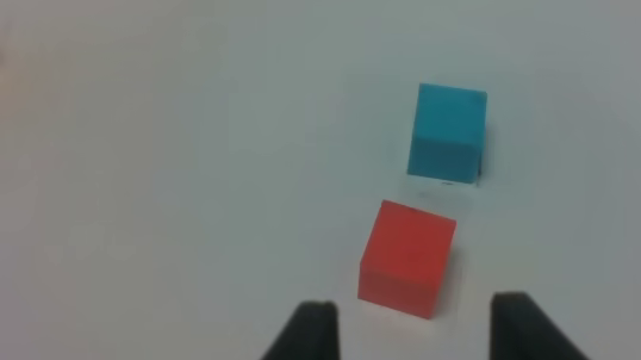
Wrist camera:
left or right to line up w/ the red cube @ (408, 258)?

right

How far to the side of the end effector does the cyan-blue cube @ (448, 131) lie? Use cm. Roughly is fine.

right: 4 centimetres

How much approach distance remains between the fingertips and the cyan-blue cube @ (448, 131)? Use cm. Roughly is fine.

approx. 28 centimetres

